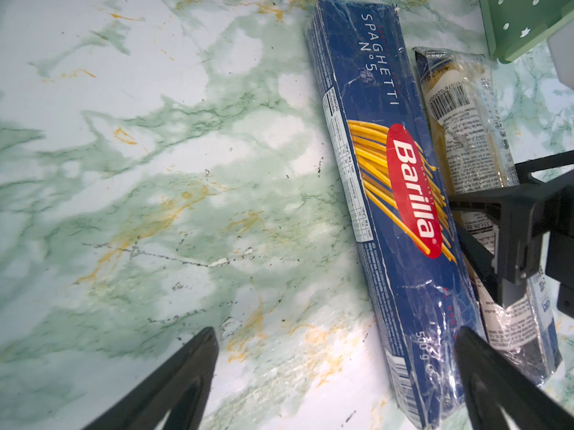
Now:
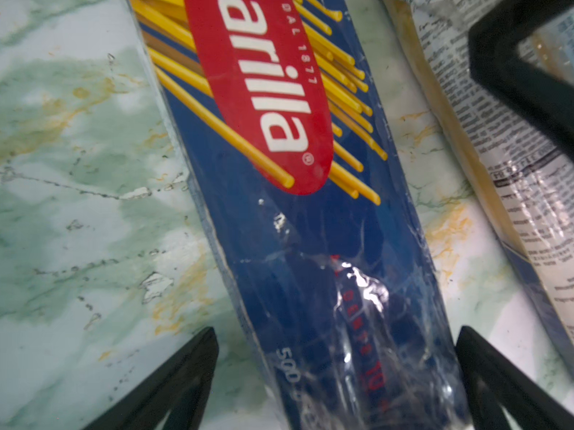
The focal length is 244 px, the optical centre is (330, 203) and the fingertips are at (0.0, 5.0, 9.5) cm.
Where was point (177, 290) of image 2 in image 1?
[244, 329]
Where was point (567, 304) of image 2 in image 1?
[490, 314]
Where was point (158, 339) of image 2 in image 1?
[230, 366]
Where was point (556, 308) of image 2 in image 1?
[484, 317]
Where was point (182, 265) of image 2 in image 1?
[248, 311]
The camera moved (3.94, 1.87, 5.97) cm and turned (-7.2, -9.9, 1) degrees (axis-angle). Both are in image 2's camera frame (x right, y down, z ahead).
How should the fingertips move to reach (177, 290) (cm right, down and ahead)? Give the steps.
Same point in image 1: (244, 329)
Lens distortion: small
Without the rotation = (244, 329) rotated by (7.2, 9.9, -1) degrees = (294, 289)
Parallax in x = 294 - 177 = 117 px
Pixels from centre = 294 - 330 = -36 px
Depth = (focal length * move right - pixels from centre * move ahead) / parallax = (244 * 3.94 - (-36) * 5.97) / 117 = (961.36 - (-214.92)) / 117 = 1176.28 / 117 = 10.1 cm
Right of the camera: about -6.4 cm
Down from the camera: about 3.4 cm
From the fingertips = (right, down, depth) - fingertips = (-6.4, 3.4, 10.1) - (0.0, 5.0, 9.5) = (-6.4, -1.6, 0.6) cm
Between the fingers? no
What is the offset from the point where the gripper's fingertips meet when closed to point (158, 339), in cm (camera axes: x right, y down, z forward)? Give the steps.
Same point in image 1: (230, 366)
Lens distortion: small
Without the rotation = (230, 366) rotated by (7.2, 9.9, -1) degrees = (284, 319)
Parallax in x = 284 - 158 = 126 px
Pixels from centre = 284 - 330 = -46 px
Depth = (focal length * move right - pixels from centre * move ahead) / parallax = (244 * 3.94 - (-46) * 5.97) / 126 = (961.36 - (-274.62)) / 126 = 1235.98 / 126 = 9.8 cm
Right of the camera: about -7.0 cm
Down from the camera: about 5.2 cm
From the fingertips = (right, down, depth) - fingertips = (-7.0, 5.2, 9.8) - (0.0, 5.0, 9.5) = (-7.0, 0.2, 0.3) cm
Between the fingers? no
